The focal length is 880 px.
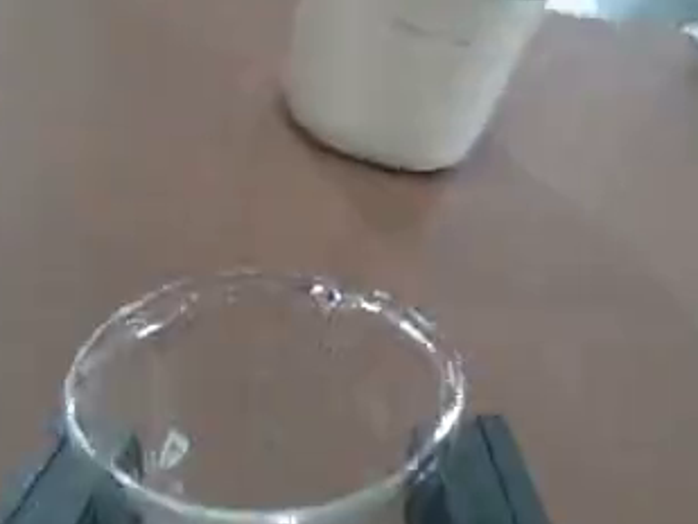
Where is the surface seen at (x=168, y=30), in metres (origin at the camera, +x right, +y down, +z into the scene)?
(-0.121, -0.155, 0.571)

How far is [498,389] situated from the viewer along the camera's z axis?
0.389 metres

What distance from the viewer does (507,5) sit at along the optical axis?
1.455 feet

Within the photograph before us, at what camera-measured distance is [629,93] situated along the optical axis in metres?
0.736

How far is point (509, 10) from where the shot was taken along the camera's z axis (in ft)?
1.466

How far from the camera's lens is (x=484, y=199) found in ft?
1.704

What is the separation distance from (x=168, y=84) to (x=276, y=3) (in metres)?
0.187

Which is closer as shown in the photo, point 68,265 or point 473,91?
point 68,265

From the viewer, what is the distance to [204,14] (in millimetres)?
608

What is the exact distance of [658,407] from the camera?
1.354 ft

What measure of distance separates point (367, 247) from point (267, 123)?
4.59 inches

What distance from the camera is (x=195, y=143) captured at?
473 millimetres

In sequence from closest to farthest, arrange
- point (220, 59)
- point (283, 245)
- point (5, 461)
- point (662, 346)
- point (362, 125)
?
1. point (5, 461)
2. point (283, 245)
3. point (662, 346)
4. point (362, 125)
5. point (220, 59)

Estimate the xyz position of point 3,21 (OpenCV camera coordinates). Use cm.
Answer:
(-21.1, -14.7, 51.6)

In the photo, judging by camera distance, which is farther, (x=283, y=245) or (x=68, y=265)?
(x=283, y=245)

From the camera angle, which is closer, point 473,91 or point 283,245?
point 283,245

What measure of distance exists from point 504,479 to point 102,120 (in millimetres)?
387

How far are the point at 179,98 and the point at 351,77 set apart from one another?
0.107m

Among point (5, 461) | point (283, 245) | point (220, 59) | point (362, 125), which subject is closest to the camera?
point (5, 461)

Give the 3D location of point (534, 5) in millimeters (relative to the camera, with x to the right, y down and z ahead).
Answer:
(99, -137, 457)

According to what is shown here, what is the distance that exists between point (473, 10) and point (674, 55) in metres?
0.506

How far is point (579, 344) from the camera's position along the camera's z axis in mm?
434

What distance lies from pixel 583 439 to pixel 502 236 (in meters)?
0.143
